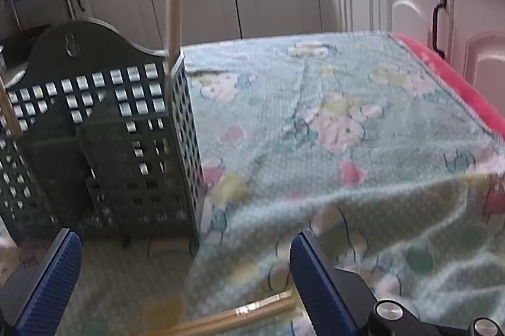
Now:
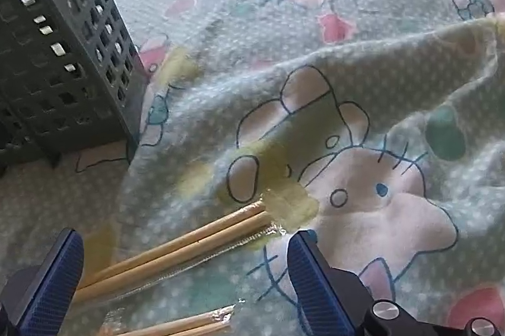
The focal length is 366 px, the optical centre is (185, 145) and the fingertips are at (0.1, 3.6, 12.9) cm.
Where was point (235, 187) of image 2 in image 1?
[273, 282]
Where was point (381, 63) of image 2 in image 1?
[382, 206]
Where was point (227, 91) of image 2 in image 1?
[272, 215]
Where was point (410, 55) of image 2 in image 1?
[403, 201]
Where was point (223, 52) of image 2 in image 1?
[267, 182]
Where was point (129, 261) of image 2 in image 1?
[191, 323]
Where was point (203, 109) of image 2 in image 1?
[253, 226]
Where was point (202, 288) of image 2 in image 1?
out of view
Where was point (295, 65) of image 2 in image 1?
[322, 202]
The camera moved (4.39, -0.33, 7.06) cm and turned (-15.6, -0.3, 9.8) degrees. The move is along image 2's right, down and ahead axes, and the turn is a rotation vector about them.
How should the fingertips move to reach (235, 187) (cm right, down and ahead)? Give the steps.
Same point in image 1: (273, 282)
Lens distortion: too large to triangulate
Depth ≈ 15.7 cm
Right of the camera = (x - centre x) * depth / focal length = (235 - 185) * 15.7 / 366 = 2.1 cm
Down from the camera = (y - centre y) * depth / focal length = (187 - 145) * 15.7 / 366 = 1.8 cm
From the fingertips = (right, down, depth) - fingertips = (2.1, 1.8, 15.7) - (0.1, 3.6, 12.9) = (2.0, -1.8, 2.8) cm
Between the fingers? no
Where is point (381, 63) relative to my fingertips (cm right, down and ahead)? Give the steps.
Same point in image 1: (382, 206)
Lens distortion: too large to triangulate
Depth ≈ 16.1 cm
Right of the camera ≈ 9.8 cm
Down from the camera ≈ -4.1 cm
From the fingertips = (right, down, depth) - fingertips = (9.8, -4.1, 16.1) - (0.1, 3.6, 12.9) = (9.7, -7.7, 3.2) cm
Between the fingers? no
